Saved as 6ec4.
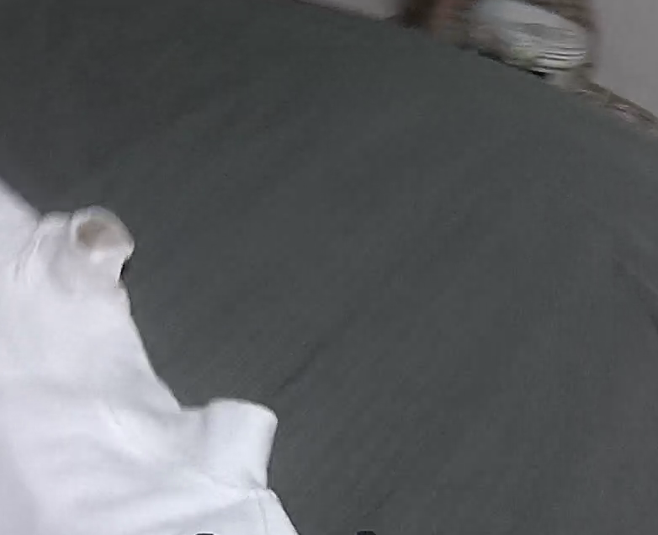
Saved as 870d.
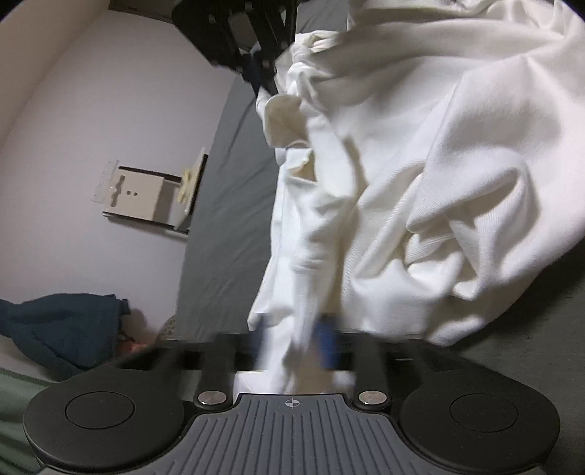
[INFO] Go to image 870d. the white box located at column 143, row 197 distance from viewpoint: 159.4 centimetres
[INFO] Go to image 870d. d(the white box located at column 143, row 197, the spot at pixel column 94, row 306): 80.0 centimetres
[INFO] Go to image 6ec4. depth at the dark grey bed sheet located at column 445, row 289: 29.7 centimetres
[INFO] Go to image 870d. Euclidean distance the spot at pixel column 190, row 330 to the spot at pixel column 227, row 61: 60.7 centimetres
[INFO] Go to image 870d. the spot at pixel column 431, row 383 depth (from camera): 6.0 centimetres
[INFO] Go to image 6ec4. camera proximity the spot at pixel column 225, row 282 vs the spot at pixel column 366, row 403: the spot at pixel column 366, row 403
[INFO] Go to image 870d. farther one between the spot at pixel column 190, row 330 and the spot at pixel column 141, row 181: the spot at pixel column 141, row 181
